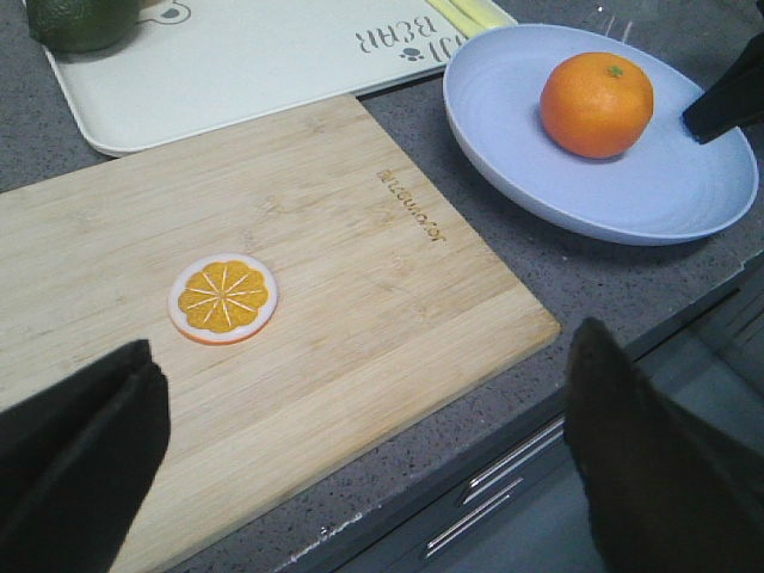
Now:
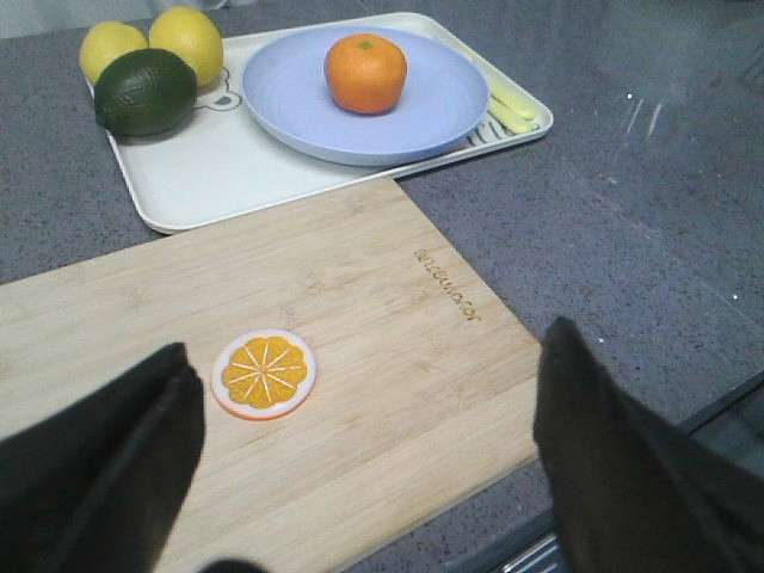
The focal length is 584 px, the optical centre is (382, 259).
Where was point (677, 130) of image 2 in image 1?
[648, 45]
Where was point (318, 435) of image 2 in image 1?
[280, 357]
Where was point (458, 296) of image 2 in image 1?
[423, 217]
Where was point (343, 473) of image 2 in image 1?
[306, 393]
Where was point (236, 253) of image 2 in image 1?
[190, 176]
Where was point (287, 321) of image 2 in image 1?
[245, 245]
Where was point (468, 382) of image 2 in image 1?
[432, 302]
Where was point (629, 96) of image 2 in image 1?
[600, 9]
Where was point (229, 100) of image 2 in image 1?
[177, 13]
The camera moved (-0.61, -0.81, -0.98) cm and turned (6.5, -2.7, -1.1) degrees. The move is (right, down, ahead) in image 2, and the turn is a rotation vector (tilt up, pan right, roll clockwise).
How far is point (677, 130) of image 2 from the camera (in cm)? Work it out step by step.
Same point in image 1: (648, 45)
Lens distortion: small
With the camera's turn undone = (648, 45) rotated by (-6.5, 2.7, 1.1) degrees = (676, 119)
Shift in y = 119 - 130 = -11 px
Pixels from centre = 119 - 259 = -140 px
Depth = (focal length * move down - pixels from centre * move ahead) / shift = (584 * (-0.81) - (-140) * (-0.98)) / (-11) = (-473.04 - 137.2) / (-11) = -610.24 / (-11) = 55.5 cm
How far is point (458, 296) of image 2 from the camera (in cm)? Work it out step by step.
Same point in image 1: (423, 217)
Lens distortion: small
With the camera's turn undone = (423, 217) rotated by (-6.5, 2.7, 1.1) degrees = (451, 284)
Shift in y = 284 - 296 = -12 px
Pixels from centre = 284 - 259 = 25 px
Depth = (focal length * move down - pixels from centre * move ahead) / shift = (584 * (-0.81) - 25 * (-0.98)) / (-12) = (-473.04 - (-24.5)) / (-12) = -448.54 / (-12) = 37.4 cm
